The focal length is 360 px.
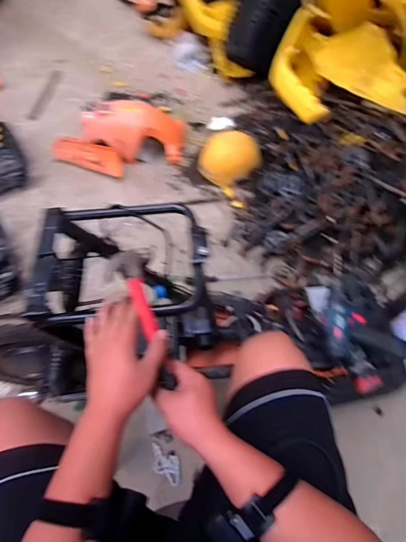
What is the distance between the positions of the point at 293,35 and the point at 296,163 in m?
0.613

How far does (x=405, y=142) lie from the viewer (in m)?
1.494

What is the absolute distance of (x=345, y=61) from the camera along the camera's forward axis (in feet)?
5.402

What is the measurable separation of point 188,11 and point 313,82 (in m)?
0.998

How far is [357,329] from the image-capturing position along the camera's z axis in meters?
0.817

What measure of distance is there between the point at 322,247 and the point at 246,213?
332 mm

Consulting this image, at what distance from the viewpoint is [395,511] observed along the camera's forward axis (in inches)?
38.45

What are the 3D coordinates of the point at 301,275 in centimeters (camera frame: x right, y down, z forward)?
(36.0, 1.6, 132.9)

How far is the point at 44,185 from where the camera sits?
1.635m

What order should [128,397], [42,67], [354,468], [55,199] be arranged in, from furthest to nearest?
[42,67], [55,199], [354,468], [128,397]

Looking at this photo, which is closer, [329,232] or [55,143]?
[329,232]

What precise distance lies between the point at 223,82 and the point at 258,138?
629 mm

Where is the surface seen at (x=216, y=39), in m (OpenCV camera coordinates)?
(0.075, -1.332, 2.088)

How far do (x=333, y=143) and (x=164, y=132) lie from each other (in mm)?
720

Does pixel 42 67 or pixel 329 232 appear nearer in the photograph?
pixel 329 232

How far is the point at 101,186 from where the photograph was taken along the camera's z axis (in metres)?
1.638

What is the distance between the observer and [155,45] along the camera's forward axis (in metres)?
2.204

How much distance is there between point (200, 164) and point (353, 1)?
98.0cm

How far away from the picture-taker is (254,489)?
0.430m

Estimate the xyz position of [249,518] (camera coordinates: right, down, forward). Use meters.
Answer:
(0.055, 0.293, 0.429)

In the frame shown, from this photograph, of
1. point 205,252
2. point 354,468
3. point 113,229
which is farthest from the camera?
point 113,229

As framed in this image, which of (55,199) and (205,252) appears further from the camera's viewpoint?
(55,199)

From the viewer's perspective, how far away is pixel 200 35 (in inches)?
84.12
